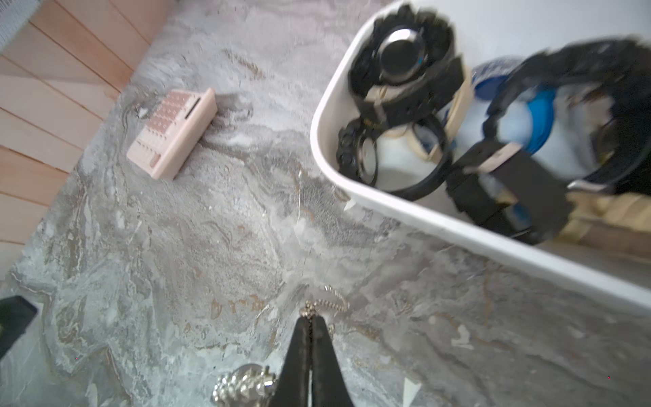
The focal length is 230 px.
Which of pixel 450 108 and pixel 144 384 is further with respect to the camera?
pixel 144 384

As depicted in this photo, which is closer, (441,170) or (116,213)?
(441,170)

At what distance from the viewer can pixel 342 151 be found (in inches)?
6.61

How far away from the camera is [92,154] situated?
0.39 meters

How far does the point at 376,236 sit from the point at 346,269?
0.04 m

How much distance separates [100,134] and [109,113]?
45 millimetres

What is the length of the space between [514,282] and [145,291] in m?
0.34

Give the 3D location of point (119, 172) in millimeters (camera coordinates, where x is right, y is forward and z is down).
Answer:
(-291, 344, -40)

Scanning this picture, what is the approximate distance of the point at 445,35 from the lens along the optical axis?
155 mm

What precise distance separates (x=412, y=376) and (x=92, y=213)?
17.20 inches

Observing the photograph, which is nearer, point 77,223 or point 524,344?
point 524,344

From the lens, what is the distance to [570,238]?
5.51 inches

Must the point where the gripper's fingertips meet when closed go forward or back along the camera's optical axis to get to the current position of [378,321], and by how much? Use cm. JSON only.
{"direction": "forward", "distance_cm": 7.4}

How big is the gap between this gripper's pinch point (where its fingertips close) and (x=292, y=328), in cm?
10.5

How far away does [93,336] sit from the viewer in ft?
0.83

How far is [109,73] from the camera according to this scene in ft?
1.44

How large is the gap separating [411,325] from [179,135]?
307 mm

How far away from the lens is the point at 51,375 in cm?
25.5

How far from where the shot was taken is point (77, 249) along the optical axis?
1.034 feet

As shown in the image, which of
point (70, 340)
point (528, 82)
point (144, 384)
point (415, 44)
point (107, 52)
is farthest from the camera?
point (107, 52)

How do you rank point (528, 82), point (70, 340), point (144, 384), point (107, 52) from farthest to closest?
point (107, 52)
point (70, 340)
point (144, 384)
point (528, 82)

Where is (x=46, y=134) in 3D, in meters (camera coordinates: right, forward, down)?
(-0.456, 0.390, -0.106)

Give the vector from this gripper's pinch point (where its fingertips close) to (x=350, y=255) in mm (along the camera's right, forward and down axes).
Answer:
(32, 97, -8)

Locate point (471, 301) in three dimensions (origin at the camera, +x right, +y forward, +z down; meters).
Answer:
(0.109, 0.155, 0.064)

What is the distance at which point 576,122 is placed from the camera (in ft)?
0.54

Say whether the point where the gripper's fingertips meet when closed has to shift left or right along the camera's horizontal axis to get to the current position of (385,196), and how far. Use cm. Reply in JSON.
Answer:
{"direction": "right", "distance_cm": 4.3}

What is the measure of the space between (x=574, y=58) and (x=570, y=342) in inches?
5.99
